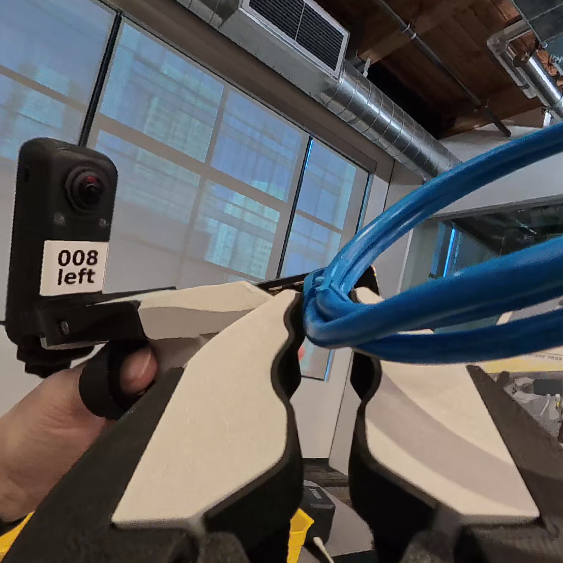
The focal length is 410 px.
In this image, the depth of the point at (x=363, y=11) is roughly 3.067 metres.
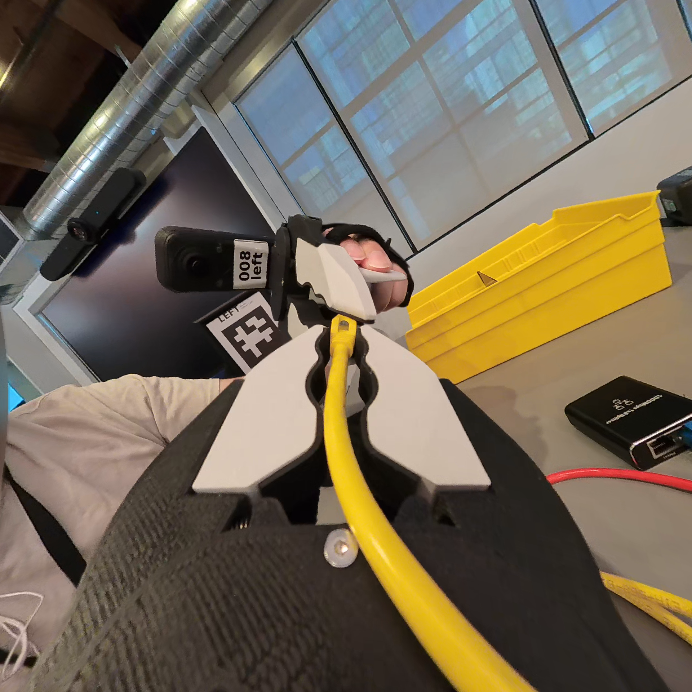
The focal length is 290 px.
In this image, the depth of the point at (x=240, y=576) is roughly 0.047 metres.
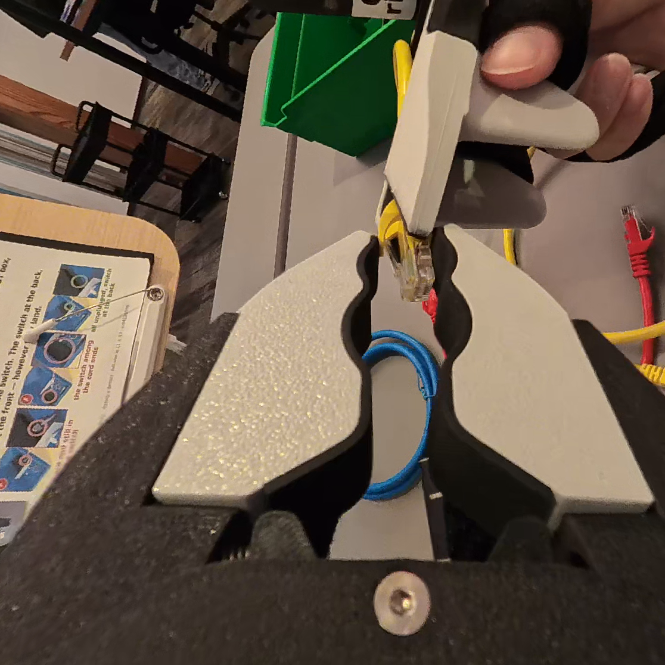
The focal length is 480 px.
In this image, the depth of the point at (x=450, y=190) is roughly 0.163 metres.
